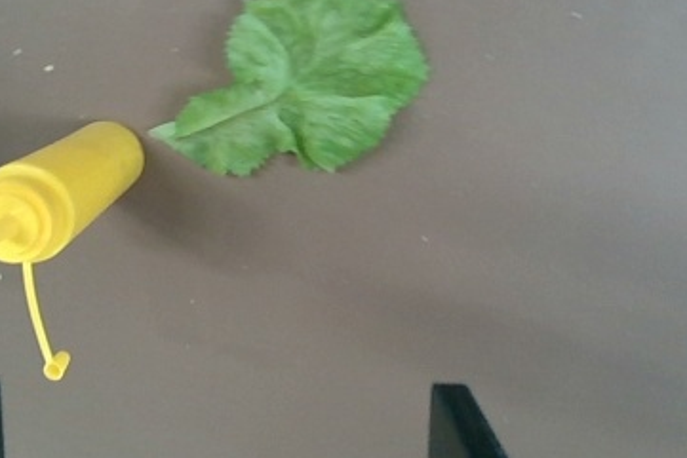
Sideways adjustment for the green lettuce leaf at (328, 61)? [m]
0.047 meters right, roughly.

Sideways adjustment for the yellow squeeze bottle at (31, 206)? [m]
0.093 meters left, roughly.

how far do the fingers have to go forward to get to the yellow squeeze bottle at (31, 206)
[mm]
About 163 millimeters along the axis.

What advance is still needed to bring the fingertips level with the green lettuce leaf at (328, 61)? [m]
Close to 0.288 meters.

